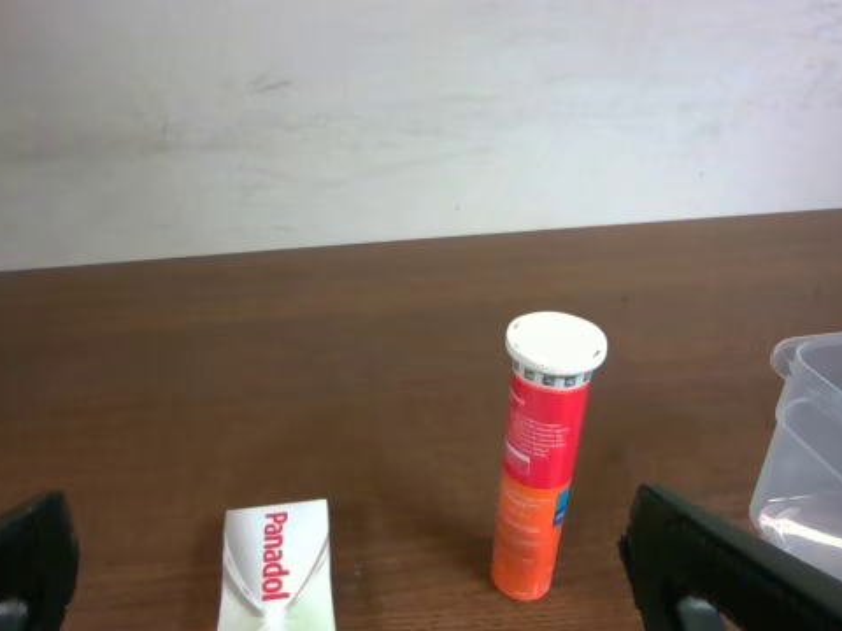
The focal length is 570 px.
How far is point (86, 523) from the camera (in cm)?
31.2
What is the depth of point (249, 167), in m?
0.580
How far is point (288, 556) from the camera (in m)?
0.251
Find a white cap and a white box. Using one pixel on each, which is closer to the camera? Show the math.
White cap: at (555, 342), depth: about 20.0 cm
White box: at (274, 540), depth: about 25.9 cm
Depths: 20.0 < 25.9
Answer: white cap
